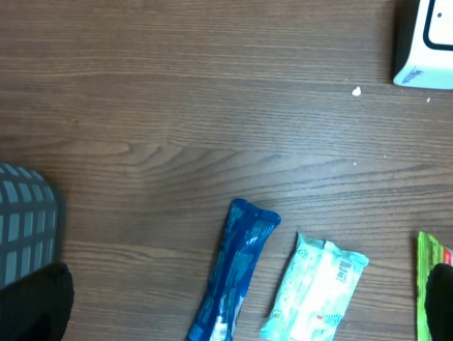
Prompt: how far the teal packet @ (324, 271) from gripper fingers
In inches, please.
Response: approx. 12.0 inches

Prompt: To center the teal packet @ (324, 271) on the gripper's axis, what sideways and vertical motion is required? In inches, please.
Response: 3.5 inches right / 7.8 inches down

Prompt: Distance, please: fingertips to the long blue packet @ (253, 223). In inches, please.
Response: approx. 11.2 inches

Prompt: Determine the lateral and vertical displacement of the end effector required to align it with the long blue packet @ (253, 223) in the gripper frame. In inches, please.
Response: 0.4 inches right / 6.0 inches down

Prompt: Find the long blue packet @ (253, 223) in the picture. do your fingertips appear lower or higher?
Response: lower

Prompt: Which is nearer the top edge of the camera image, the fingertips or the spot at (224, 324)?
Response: the fingertips

